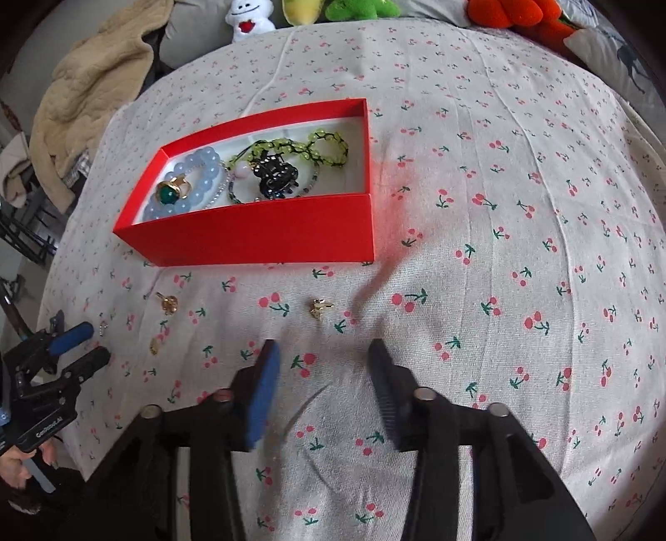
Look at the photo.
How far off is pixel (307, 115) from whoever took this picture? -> 14.9 centimeters
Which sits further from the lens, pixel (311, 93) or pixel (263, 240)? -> pixel (311, 93)
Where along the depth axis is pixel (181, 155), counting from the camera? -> 17.8 centimeters
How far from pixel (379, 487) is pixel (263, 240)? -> 14.1 centimeters
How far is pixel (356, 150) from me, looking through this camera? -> 13.7 centimeters
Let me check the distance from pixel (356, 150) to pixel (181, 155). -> 15.3 centimeters
